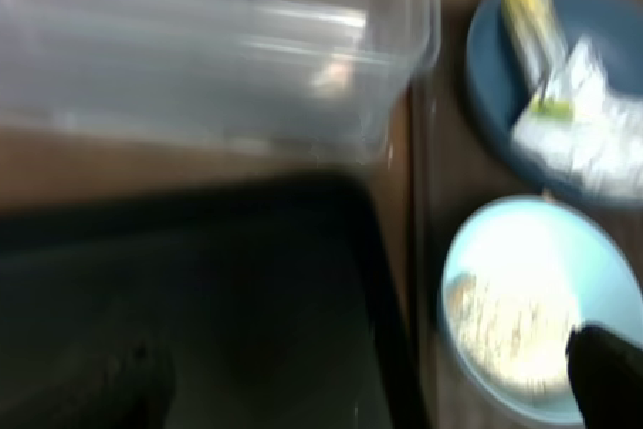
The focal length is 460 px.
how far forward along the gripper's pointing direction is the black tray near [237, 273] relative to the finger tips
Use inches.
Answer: 5.9in
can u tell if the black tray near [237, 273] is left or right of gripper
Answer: Left
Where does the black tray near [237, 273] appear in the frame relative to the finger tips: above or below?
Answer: Above
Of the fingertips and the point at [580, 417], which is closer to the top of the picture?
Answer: The fingertips
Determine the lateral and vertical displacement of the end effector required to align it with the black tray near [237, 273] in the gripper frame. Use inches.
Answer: Left: 3.0in, down: 3.6in
